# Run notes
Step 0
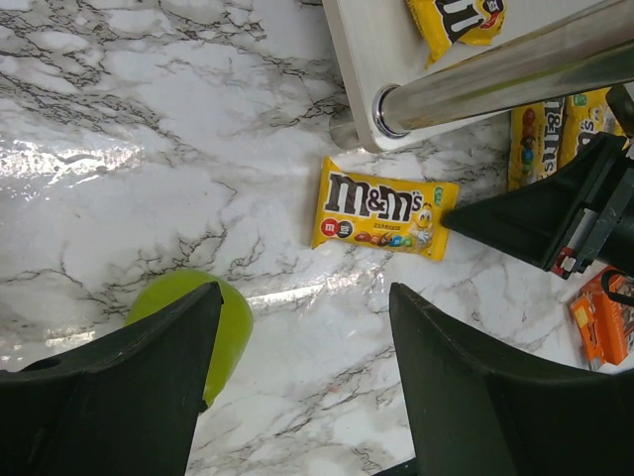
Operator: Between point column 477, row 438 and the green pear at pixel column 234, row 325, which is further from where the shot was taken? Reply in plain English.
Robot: Probably the green pear at pixel column 234, row 325.
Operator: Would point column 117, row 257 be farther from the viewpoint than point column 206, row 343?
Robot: Yes.
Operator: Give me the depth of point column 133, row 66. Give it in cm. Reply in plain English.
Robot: Looks like 22.3 centimeters.
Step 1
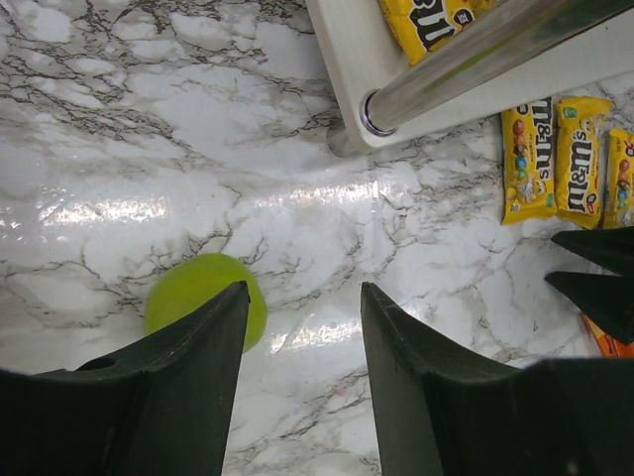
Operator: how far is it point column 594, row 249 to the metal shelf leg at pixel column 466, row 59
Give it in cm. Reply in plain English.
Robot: About 25.0 centimeters.
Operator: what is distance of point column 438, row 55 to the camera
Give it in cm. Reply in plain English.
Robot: Its depth is about 18.1 centimeters.
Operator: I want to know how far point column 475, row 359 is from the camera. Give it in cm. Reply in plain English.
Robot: Point column 475, row 359 sits about 7.7 centimeters away.
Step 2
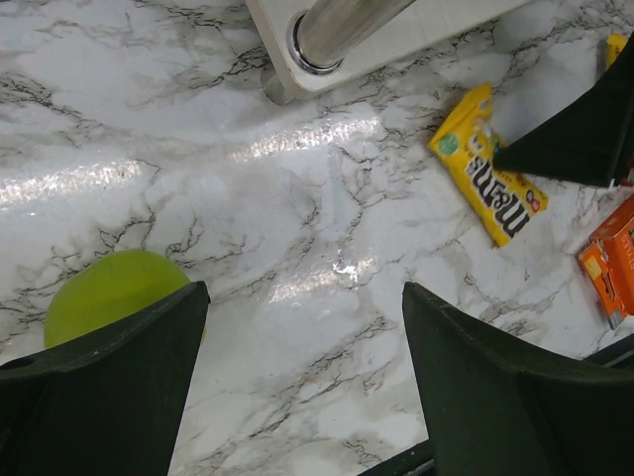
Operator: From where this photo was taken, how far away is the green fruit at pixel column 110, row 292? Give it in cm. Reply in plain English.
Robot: Approximately 17.1 centimeters.
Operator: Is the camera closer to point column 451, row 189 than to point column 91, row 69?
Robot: No.
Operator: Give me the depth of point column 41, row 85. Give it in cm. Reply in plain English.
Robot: Looks like 19.8 centimeters.
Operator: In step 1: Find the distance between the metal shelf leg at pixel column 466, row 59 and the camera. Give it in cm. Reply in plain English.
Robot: Roughly 16.8 centimeters from the viewpoint.
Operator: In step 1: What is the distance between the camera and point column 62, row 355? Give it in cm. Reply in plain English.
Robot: It's 24.0 centimeters away.
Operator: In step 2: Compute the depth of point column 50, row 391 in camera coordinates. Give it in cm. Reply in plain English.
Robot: Around 6.4 centimeters.
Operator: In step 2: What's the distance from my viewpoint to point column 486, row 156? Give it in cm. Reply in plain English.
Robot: 30.1 centimeters, roughly.
